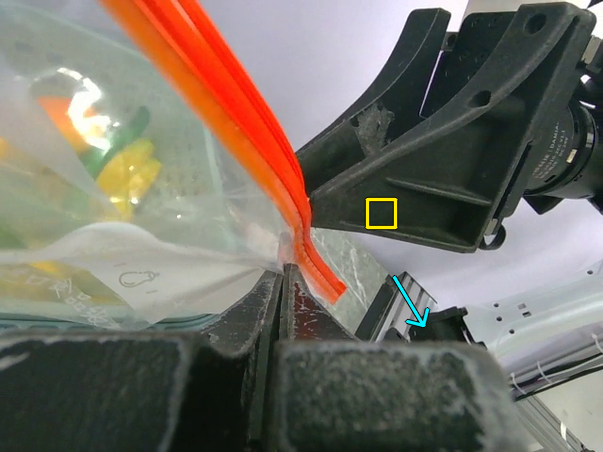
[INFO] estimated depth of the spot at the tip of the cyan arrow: 454 millimeters
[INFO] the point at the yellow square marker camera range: 156 millimeters
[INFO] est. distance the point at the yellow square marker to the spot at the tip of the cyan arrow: 345 millimeters
